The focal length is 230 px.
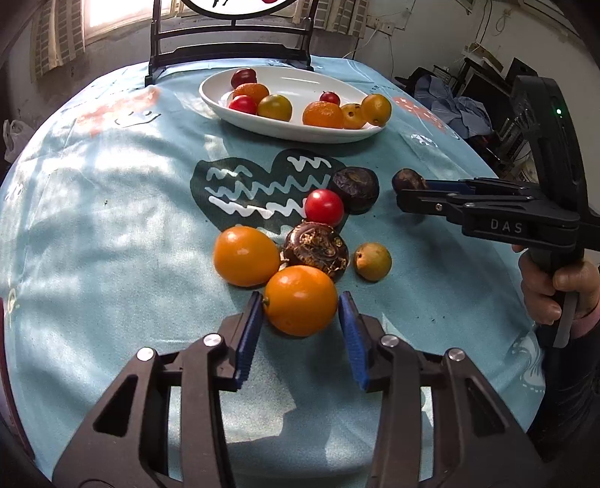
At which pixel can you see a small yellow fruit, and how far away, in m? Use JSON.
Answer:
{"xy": [372, 260], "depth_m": 0.140}

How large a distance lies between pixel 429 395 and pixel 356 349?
9.2cm

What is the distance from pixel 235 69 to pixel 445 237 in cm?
37.9

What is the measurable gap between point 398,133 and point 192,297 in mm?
323

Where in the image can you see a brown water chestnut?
(315, 250)

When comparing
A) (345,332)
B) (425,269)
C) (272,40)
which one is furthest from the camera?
(272,40)

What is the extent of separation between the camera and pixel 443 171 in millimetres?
261

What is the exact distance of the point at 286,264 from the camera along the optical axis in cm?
13.7

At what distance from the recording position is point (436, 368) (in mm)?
63

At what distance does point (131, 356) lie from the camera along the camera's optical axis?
0.307 ft

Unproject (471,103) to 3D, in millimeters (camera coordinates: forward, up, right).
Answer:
(865, 765, 971)

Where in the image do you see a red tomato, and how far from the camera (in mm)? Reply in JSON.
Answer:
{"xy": [324, 206], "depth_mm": 160}

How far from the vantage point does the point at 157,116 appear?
229mm

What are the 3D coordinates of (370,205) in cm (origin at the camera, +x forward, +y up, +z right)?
(18.6, 2.8, 5.9)

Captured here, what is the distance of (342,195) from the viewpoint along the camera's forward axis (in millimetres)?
182

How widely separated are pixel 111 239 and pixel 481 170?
53.7 centimetres

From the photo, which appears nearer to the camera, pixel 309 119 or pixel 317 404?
pixel 317 404

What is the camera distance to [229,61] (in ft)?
1.368

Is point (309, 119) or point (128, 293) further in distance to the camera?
point (309, 119)

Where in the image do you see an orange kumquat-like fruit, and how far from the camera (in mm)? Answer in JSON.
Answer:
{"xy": [300, 300], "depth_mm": 107}

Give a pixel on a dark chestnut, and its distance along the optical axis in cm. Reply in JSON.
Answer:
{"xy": [354, 188], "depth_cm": 18.1}

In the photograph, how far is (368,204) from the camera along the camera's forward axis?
0.600 ft
